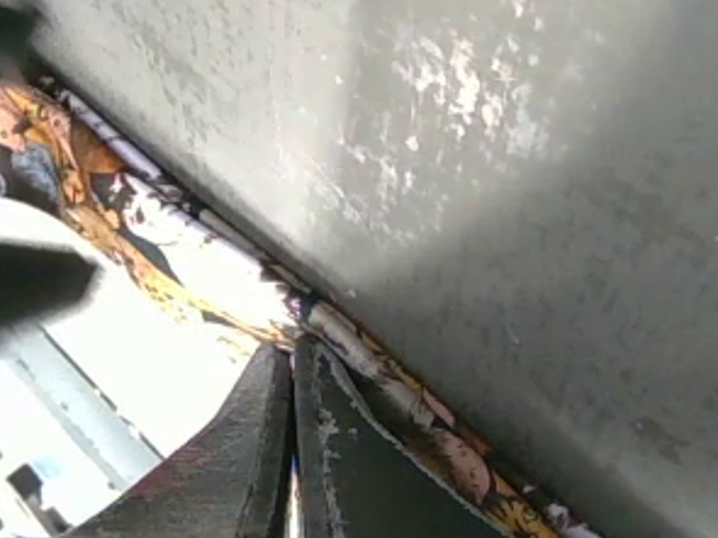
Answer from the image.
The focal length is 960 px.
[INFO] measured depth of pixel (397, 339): 12.9cm
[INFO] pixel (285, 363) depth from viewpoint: 13.4cm
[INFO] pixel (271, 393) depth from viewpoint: 11.9cm
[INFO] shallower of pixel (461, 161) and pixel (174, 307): pixel (461, 161)
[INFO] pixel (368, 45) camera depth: 9.2cm
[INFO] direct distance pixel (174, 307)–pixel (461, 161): 8.2cm
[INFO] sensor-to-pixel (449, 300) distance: 11.3cm
